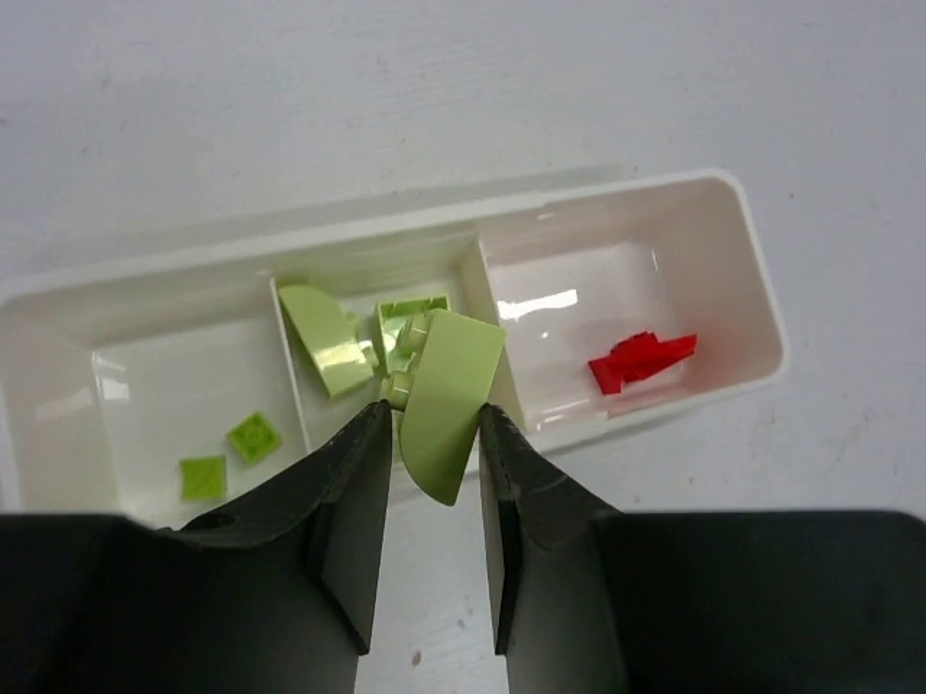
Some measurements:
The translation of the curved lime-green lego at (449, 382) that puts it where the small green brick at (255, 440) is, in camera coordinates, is 8 cm to the left, 3 cm down and 9 cm forward.
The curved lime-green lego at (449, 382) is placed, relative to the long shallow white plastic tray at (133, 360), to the right in this shot.
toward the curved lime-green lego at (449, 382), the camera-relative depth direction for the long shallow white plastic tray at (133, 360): closer
